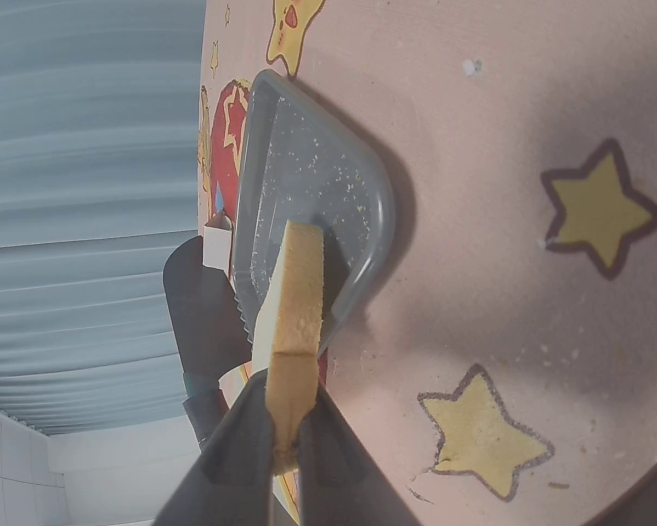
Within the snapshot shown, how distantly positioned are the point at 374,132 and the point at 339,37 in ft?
0.125

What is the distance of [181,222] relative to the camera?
3.328ft

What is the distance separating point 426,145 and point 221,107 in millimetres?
245

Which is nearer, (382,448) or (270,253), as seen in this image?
(382,448)

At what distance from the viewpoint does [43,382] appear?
141.5cm

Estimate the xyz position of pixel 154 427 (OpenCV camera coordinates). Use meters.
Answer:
(-1.993, 2.051, 2.805)

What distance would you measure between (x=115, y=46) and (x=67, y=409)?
3.024 metres

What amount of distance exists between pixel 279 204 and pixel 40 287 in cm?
146.3

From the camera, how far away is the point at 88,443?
2.362 metres

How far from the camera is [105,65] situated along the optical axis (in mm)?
510

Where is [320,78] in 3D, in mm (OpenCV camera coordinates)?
(-1, -67, 91)

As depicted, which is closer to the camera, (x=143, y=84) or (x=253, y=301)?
(x=253, y=301)

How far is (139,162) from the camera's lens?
0.793m

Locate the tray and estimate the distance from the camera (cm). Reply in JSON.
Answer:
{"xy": [333, 169], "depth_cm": 9.3}

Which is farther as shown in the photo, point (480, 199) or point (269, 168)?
point (269, 168)

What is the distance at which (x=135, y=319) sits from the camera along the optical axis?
1368mm

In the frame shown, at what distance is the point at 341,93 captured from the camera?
0.084 metres

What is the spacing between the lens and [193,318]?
22.5 centimetres
